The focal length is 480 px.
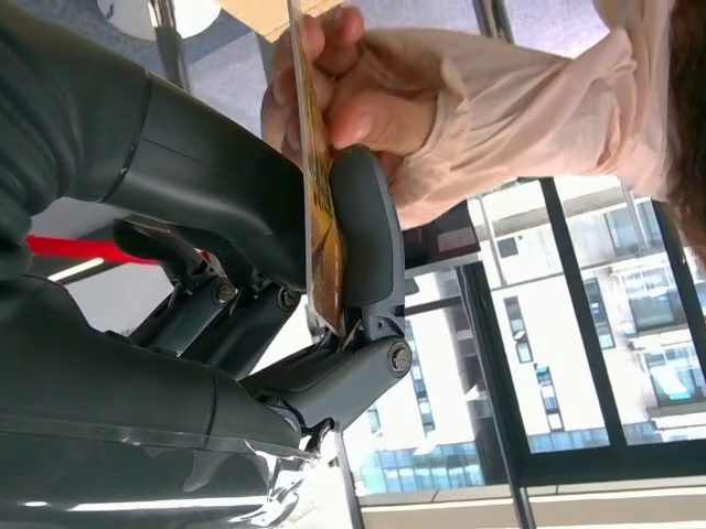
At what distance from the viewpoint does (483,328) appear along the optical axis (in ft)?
10.70

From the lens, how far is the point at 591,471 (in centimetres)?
285.5

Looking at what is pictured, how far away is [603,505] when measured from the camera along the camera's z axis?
2.92m

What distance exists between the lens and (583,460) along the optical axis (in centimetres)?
288.2

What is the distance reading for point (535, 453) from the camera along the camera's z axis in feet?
9.92

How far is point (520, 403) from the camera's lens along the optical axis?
3.10 m

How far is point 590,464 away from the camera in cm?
285.8

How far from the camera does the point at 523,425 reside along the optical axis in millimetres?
3079
